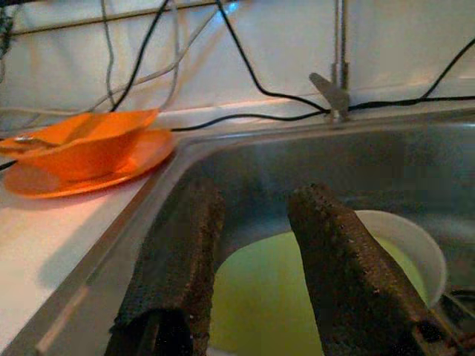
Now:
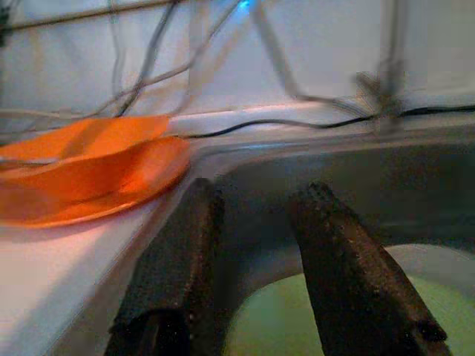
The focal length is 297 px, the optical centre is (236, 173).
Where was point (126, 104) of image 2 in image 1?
[117, 102]
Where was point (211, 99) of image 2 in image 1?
[192, 97]
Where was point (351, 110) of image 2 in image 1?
[310, 105]
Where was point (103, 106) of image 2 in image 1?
[96, 103]
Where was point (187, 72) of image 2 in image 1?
[171, 73]
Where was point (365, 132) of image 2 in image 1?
[323, 122]
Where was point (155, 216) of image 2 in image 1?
[149, 187]
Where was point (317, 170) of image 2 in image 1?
[282, 154]
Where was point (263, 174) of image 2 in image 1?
[237, 158]
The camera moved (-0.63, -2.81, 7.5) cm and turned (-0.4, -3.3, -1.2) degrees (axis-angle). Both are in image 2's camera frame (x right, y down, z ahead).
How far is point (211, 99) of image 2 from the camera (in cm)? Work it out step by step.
Same point in image 1: (192, 97)
Lens distortion: small
Corrected for the turn = (192, 97) rotated by (0.4, 3.3, 1.2) degrees = (211, 95)
Parallax in y = 95 − 99 = -4 px, too small to triangulate
Estimated depth ≈ 47.4 cm
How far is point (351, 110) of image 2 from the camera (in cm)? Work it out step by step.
Same point in image 1: (310, 105)
Lens distortion: small
Corrected for the turn = (310, 105) rotated by (0.4, 3.3, 1.2) degrees = (330, 103)
Parallax in x = 330 − 351 = -21 px
Pixels from centre = 330 − 236 = 94 px
Depth = (focal length × move right − pixels from centre × move ahead) / parallax = (297 × (-0.63) − 94 × 7.5) / (-21) = (-187.11 − 705) / (-21) = -892.11 / (-21) = 42.5 cm
